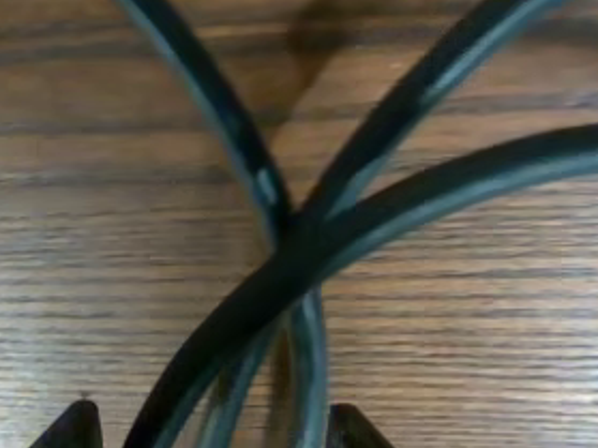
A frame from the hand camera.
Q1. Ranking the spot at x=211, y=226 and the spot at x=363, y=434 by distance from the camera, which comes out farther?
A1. My answer is the spot at x=211, y=226.

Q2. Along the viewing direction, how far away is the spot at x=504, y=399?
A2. Approximately 0.115 m.

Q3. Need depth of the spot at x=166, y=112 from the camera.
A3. I'd estimate 0.107 m.

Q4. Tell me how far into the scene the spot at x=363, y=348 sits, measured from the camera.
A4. The spot at x=363, y=348 sits about 0.115 m away.

